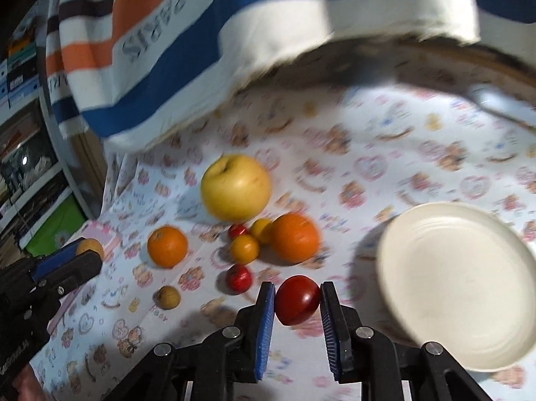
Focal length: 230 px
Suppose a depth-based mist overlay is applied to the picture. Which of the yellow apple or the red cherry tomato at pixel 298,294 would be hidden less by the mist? The red cherry tomato.
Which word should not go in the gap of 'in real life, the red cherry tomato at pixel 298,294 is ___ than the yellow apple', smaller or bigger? Bigger.
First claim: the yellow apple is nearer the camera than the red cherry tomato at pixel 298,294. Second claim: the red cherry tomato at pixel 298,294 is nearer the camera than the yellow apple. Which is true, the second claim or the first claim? The second claim.
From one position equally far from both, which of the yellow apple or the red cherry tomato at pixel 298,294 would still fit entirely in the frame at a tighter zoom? The red cherry tomato.
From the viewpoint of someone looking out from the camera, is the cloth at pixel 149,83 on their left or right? Left.
